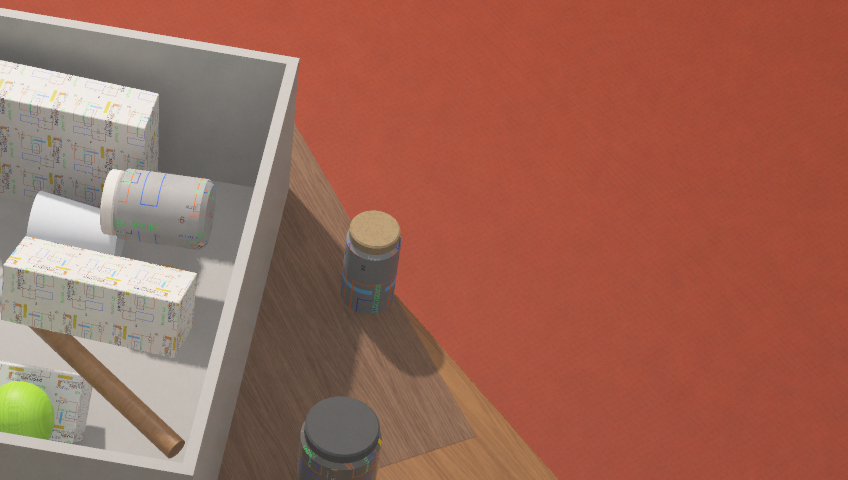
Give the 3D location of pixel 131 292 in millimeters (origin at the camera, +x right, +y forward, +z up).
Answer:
(-303, 2259, -54)

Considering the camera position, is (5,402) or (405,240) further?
(405,240)

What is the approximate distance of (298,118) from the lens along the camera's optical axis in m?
3.653

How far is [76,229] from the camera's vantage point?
98.46 inches

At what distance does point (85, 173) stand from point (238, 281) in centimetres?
35.9

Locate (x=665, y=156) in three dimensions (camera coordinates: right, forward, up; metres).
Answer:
(0.408, 3.681, 0.141)

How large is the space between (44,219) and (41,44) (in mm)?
209

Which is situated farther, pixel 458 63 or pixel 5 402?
pixel 458 63

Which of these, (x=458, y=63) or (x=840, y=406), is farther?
(x=458, y=63)

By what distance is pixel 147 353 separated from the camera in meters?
2.485

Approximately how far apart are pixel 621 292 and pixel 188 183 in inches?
46.37

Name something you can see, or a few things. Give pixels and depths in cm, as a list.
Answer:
- box (98, 296): 226.8 cm

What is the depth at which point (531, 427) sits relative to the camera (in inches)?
128.83

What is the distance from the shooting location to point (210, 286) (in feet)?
8.399

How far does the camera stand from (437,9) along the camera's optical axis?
12.689ft

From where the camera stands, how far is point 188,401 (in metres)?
2.446

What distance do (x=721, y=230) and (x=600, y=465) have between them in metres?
0.540

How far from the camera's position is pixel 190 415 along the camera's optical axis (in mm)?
2433
